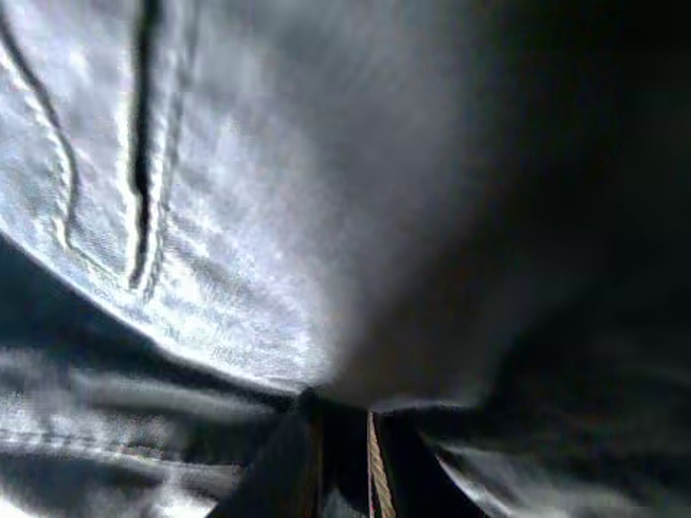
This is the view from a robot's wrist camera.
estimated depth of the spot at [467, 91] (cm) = 5.8
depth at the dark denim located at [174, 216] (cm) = 9.3
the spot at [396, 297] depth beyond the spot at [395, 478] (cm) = 2.3
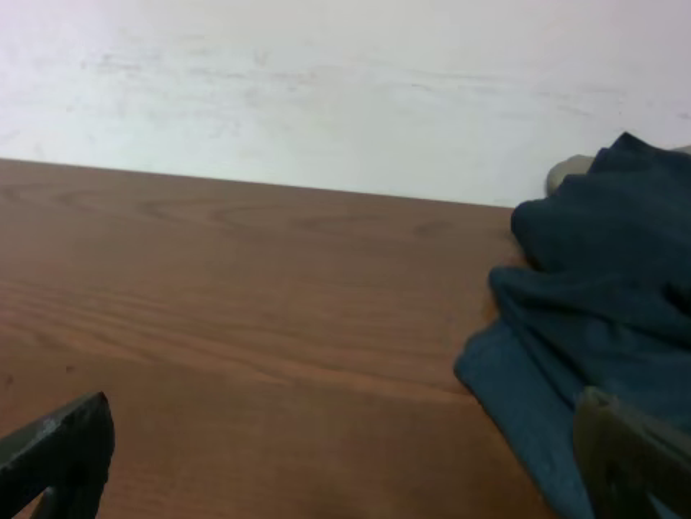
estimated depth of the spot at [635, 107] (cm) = 51.9
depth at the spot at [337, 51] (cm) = 53.8
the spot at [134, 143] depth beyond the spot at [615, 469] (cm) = 55.6
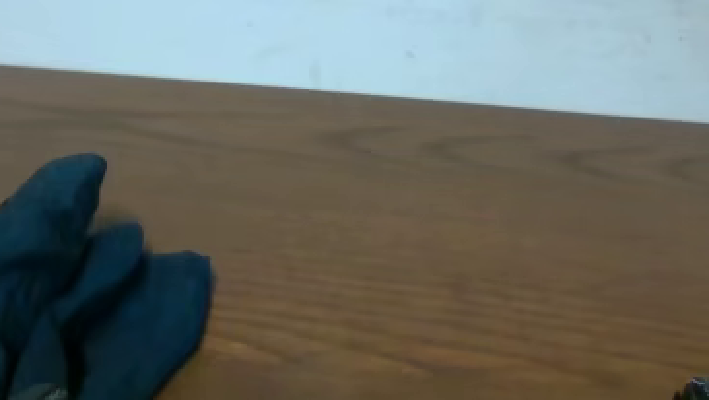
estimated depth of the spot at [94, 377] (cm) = 29.2
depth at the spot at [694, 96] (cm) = 59.7
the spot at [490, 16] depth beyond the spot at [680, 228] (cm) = 12.2
